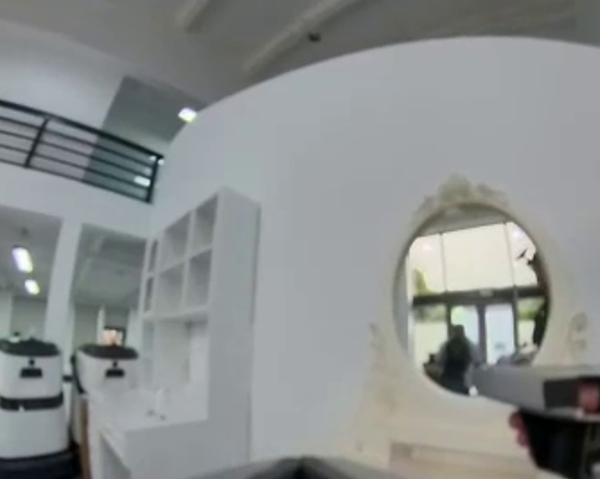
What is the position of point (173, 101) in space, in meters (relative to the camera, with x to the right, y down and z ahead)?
(-1.945, -2.291, 4.135)

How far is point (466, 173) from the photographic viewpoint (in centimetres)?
84.6

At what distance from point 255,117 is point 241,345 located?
5.207 ft

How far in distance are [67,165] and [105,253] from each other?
1.27 m

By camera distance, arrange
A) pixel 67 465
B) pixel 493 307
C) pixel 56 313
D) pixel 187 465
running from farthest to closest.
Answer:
pixel 56 313 → pixel 67 465 → pixel 187 465 → pixel 493 307

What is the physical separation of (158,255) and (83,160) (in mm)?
2253

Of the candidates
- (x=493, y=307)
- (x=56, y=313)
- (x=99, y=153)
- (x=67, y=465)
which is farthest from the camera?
(x=99, y=153)

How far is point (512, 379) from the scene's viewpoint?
12.2cm

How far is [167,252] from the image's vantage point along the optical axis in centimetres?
169.2

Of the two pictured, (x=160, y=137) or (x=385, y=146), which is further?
(x=160, y=137)

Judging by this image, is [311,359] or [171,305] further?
[171,305]

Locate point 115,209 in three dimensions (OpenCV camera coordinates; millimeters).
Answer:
(-2073, -454, 2838)

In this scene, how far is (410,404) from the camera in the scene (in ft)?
2.14

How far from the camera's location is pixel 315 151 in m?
1.40

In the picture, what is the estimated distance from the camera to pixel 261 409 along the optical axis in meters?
1.06

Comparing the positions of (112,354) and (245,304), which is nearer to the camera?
(245,304)

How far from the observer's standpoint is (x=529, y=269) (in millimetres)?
628

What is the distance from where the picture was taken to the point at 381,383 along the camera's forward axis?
0.72 metres

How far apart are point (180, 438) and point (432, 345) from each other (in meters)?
1.02

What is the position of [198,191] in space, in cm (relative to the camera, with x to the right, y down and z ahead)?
(-83.7, -43.1, 226.3)

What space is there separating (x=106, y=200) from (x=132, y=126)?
1.44 metres

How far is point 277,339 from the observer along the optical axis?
1140 mm

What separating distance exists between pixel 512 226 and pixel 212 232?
4.504 ft
